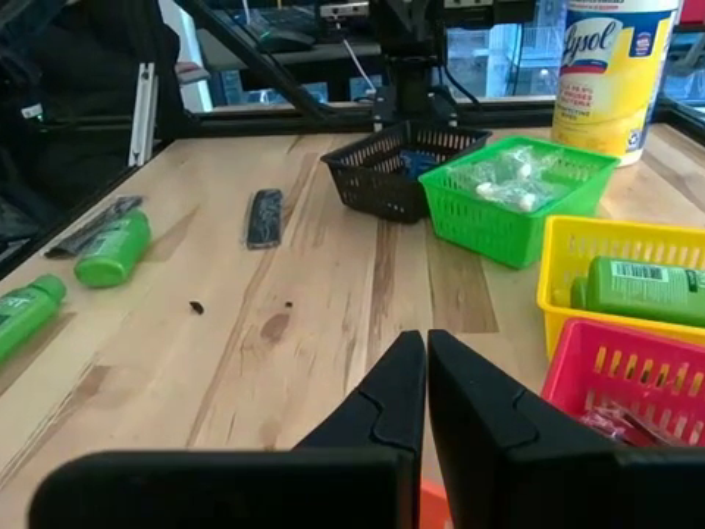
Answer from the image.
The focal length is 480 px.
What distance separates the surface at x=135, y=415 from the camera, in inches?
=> 11.0
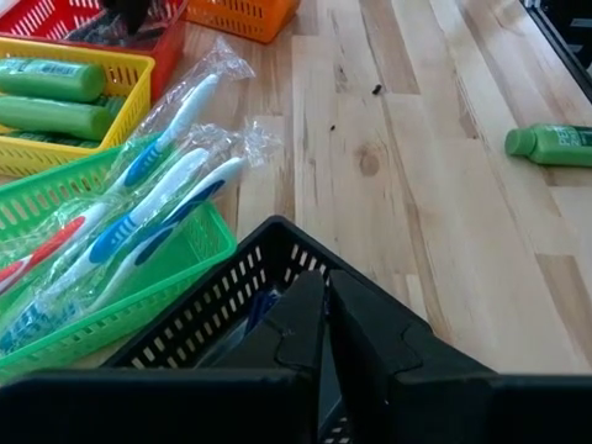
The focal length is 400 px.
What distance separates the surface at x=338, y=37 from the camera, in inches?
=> 18.9
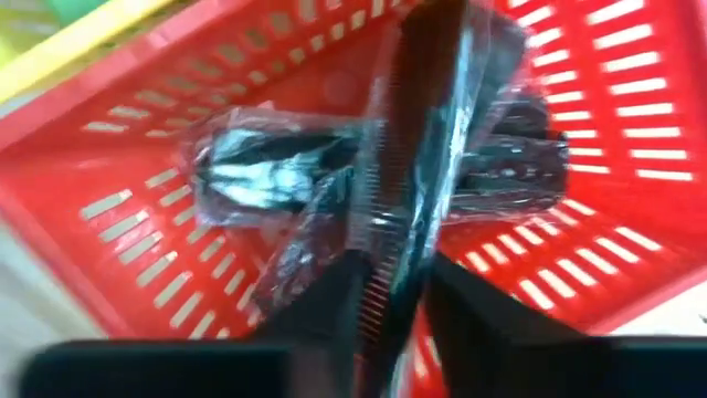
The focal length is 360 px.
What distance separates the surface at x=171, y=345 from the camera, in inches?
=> 1.4
